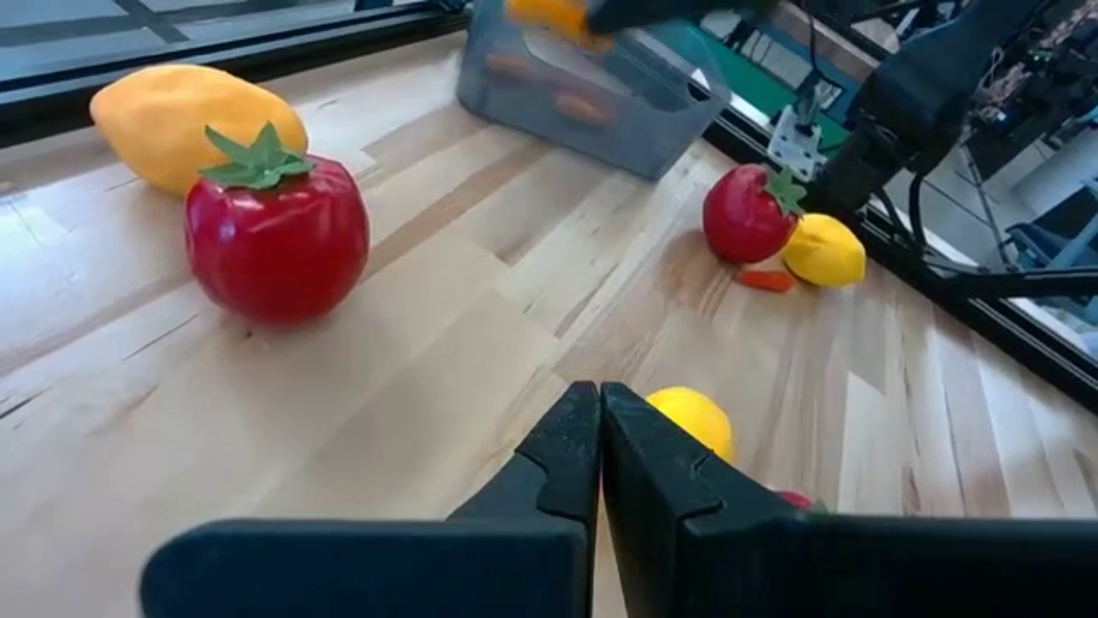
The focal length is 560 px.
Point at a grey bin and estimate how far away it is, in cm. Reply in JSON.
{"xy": [630, 79], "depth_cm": 54.2}
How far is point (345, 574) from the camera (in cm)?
3.5
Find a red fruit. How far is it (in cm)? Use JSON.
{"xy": [277, 212], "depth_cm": 18.9}
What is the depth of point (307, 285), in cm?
20.1
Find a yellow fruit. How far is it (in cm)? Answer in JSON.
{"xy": [155, 110], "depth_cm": 21.2}
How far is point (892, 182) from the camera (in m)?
0.506
